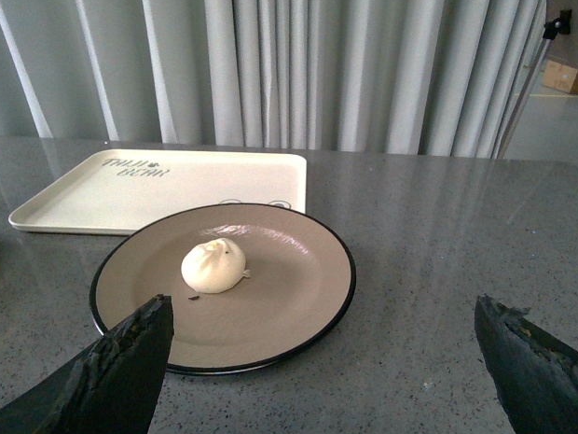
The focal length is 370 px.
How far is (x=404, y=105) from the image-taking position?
26.62 inches

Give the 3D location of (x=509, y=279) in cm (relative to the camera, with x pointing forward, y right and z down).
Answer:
(38.8, 23.2, 6.6)

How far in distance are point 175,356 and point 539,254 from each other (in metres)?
0.413

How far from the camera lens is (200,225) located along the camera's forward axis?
1.303ft

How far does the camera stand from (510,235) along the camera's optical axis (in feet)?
1.524

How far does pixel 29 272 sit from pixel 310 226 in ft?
0.987

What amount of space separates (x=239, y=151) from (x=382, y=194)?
295mm

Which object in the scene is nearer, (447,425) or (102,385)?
(102,385)

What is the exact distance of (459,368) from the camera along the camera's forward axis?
291 millimetres

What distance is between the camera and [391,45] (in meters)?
0.648

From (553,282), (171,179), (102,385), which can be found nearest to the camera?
(102,385)

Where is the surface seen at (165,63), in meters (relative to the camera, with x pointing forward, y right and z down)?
(0.664, -0.221, -0.274)

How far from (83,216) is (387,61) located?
1.817 feet

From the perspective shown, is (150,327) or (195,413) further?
(195,413)

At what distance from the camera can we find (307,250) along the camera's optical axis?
1.202ft

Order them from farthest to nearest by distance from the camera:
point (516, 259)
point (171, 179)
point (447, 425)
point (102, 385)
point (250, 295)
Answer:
point (171, 179) → point (516, 259) → point (250, 295) → point (447, 425) → point (102, 385)

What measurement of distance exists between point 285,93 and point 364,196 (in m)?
0.262

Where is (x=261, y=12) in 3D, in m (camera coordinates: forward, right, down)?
(0.612, -0.045, -0.336)

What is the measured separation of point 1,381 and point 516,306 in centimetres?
44.5

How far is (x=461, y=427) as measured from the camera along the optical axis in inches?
9.82

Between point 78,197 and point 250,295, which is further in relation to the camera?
point 78,197

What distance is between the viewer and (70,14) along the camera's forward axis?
2.178 feet

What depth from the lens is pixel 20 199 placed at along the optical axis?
53.0cm
